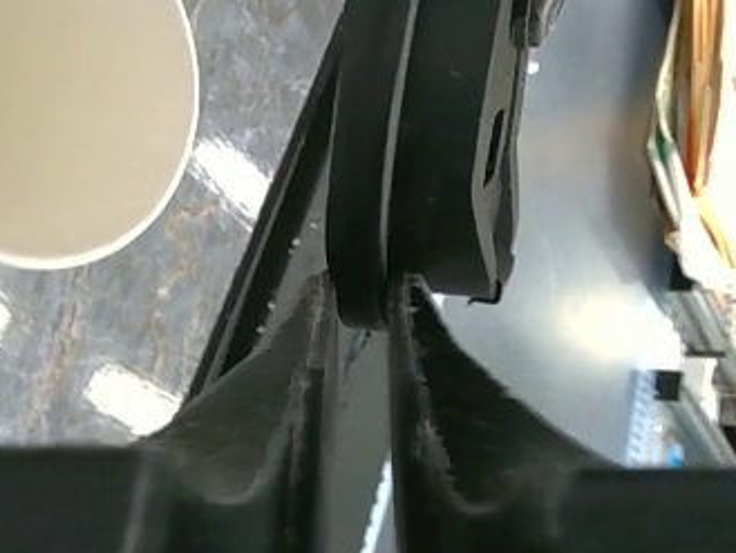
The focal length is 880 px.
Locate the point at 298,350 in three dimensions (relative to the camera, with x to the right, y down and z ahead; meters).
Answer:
(-0.008, 0.009, 0.109)

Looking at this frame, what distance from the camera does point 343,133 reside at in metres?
0.12

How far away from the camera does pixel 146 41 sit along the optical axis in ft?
0.72

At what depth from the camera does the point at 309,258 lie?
409 mm

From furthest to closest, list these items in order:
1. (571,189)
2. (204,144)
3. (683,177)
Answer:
(683,177) > (571,189) > (204,144)

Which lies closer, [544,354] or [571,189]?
[544,354]

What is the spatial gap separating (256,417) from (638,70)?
0.79 m

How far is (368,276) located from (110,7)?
0.420ft

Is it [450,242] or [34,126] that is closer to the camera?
[450,242]

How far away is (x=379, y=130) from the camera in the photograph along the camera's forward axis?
12.3cm

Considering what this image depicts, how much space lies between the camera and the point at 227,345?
14.36 inches

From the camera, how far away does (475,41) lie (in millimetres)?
130

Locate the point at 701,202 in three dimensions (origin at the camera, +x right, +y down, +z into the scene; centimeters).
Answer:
(29.9, -6.6, 78.0)

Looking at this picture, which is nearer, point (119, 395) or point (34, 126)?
point (34, 126)

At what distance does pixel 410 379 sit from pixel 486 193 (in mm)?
62

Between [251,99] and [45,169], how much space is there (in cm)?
15.3

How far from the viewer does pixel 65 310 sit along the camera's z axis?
299mm

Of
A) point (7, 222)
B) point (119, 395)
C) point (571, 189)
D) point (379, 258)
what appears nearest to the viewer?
point (379, 258)

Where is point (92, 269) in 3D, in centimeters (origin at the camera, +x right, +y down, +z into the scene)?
(-9.6, -0.3, 30.8)

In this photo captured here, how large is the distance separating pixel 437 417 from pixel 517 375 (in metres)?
0.51

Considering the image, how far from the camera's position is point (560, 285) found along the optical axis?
0.65 meters

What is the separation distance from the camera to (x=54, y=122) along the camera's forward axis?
237mm

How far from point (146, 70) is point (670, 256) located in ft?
2.44
